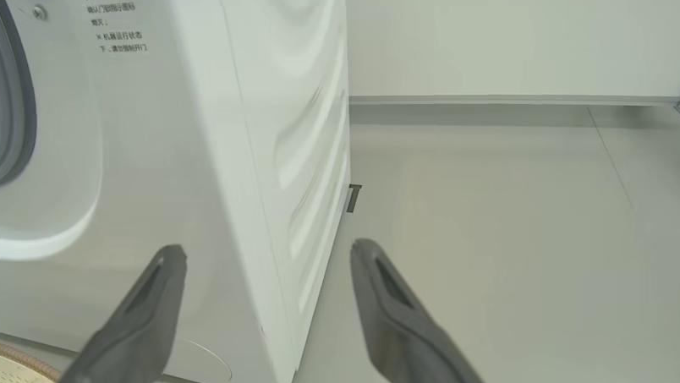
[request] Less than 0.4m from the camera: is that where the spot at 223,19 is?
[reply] Yes.
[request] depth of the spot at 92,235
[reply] It's about 311mm away.
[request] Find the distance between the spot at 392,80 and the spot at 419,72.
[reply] I get 48mm.
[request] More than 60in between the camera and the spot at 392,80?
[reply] No.
